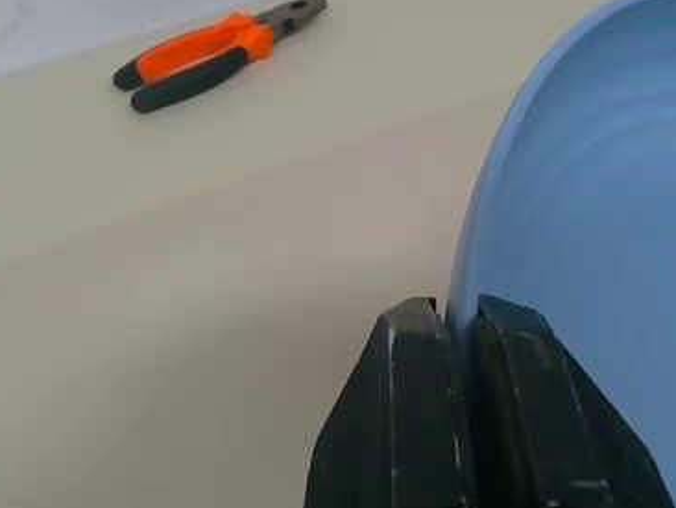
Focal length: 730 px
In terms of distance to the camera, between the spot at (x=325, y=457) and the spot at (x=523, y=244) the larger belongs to the spot at (x=523, y=244).
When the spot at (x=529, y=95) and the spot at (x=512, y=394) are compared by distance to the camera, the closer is the spot at (x=512, y=394).
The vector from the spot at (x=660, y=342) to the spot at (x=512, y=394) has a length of 76 mm.
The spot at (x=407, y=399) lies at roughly 71 mm from the camera.
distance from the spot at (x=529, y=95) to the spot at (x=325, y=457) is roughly 83 mm
